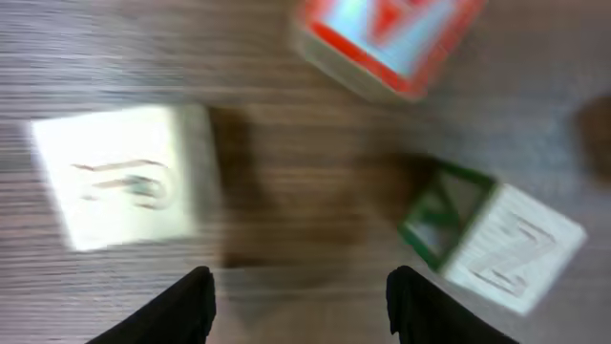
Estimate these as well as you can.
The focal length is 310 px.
The breadth of the cube at (497, 243) is about 2.9 cm.
